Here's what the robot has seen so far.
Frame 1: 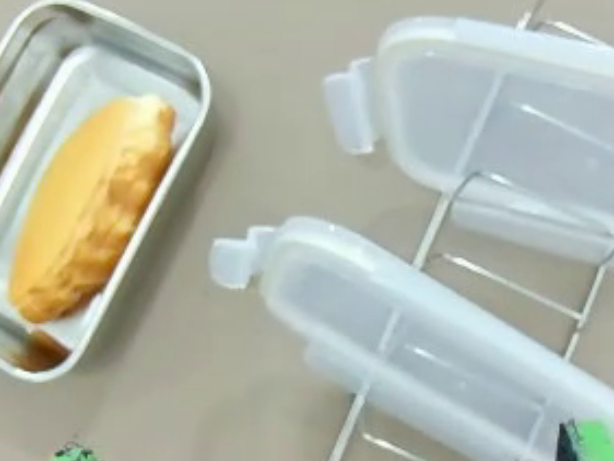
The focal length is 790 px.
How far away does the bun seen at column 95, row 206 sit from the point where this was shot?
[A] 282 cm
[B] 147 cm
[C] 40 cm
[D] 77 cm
[C]

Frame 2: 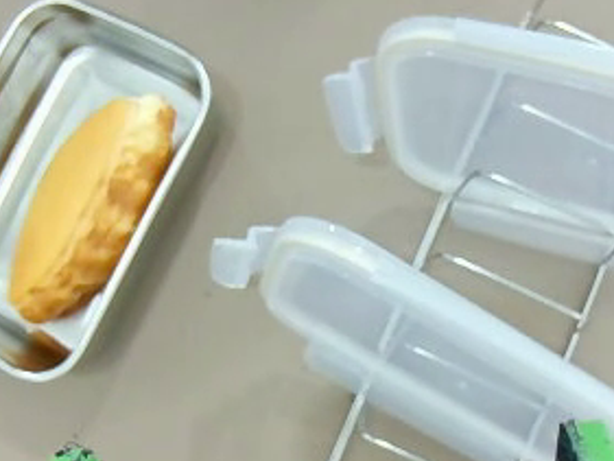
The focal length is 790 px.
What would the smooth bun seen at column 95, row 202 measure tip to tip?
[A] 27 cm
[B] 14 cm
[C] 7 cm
[B]

